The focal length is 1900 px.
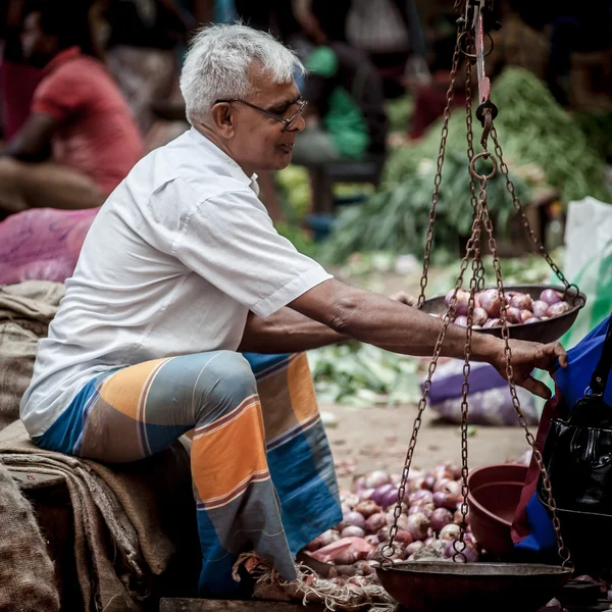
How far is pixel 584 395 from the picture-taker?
4.55 m

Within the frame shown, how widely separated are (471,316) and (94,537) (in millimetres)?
1179

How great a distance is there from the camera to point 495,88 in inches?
674

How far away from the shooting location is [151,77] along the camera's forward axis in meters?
18.2

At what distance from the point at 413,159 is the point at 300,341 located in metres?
11.0

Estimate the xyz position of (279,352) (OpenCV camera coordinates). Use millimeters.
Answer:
(-79, 142, 5793)

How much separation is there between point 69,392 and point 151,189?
58cm

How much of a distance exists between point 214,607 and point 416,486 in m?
1.81

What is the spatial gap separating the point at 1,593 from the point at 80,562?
0.44 m

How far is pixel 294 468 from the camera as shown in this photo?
580 centimetres

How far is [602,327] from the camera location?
16.7 feet

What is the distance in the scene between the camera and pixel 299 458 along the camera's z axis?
5801 millimetres

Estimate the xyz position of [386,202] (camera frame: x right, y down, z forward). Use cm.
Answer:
(65, -84, 1539)

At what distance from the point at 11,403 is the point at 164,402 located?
147 centimetres

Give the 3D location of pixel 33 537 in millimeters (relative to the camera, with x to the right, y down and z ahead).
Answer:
(-664, 562, 4617)

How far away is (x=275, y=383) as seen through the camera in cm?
582

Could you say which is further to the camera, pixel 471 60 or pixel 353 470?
pixel 353 470

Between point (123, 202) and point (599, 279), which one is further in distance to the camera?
point (599, 279)

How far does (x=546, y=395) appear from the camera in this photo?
15.9 ft

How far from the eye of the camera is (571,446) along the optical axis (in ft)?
14.8

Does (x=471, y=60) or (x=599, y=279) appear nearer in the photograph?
(x=471, y=60)
